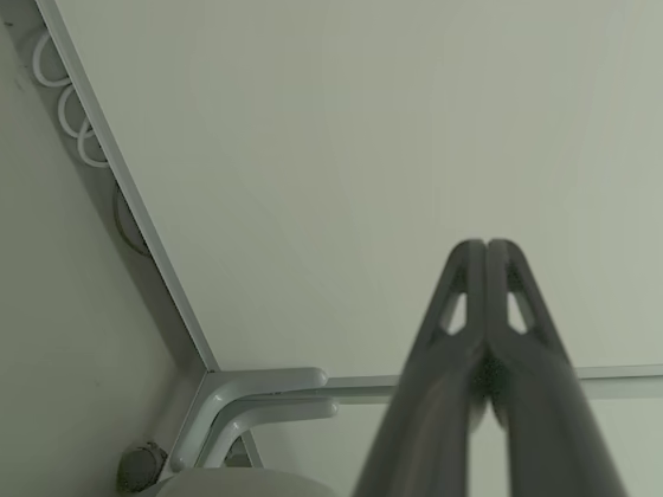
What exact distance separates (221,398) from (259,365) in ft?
0.253

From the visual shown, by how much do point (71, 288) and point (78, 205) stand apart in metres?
0.105

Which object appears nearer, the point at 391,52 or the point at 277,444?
the point at 391,52

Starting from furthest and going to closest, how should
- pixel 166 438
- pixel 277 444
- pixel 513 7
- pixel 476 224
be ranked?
pixel 277 444 > pixel 166 438 > pixel 476 224 > pixel 513 7

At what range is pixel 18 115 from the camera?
744 millimetres

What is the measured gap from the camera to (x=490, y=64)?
0.593 m

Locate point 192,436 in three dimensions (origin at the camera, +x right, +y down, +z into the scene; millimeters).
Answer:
(-190, 269, 931)

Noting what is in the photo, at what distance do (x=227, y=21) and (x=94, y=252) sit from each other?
37.6cm

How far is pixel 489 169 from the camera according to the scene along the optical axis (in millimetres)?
667

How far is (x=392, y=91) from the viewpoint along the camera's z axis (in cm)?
64.0

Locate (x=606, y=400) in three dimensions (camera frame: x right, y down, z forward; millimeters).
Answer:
(423, 244, 848)

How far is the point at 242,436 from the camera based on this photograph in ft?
3.501

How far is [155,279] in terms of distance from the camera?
98.6 cm

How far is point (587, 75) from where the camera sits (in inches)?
22.48

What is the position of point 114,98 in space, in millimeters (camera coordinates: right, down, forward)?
(-236, -170, 728)

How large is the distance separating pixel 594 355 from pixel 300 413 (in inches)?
19.35

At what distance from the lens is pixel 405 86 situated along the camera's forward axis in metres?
0.633

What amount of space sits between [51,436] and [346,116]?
499 mm

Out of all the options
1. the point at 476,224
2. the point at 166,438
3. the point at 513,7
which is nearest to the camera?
the point at 513,7

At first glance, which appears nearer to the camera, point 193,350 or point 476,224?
point 476,224

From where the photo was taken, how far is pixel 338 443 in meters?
1.066

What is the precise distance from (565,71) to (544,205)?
17.3 centimetres

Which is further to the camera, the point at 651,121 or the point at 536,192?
the point at 536,192
